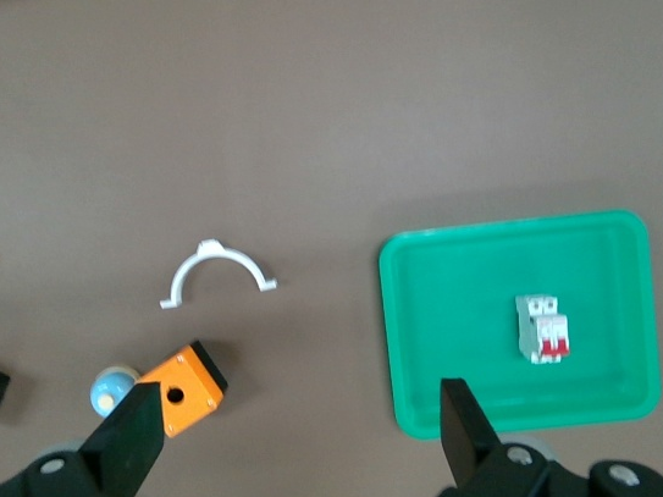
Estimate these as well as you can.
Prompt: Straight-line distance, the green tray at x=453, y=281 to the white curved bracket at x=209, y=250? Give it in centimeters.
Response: ~31.9 centimeters

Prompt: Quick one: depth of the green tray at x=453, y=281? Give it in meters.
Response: ~0.615 meters

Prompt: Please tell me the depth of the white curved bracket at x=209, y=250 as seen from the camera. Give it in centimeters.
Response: ~61.0 centimeters

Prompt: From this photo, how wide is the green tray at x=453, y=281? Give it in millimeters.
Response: ~333 millimeters

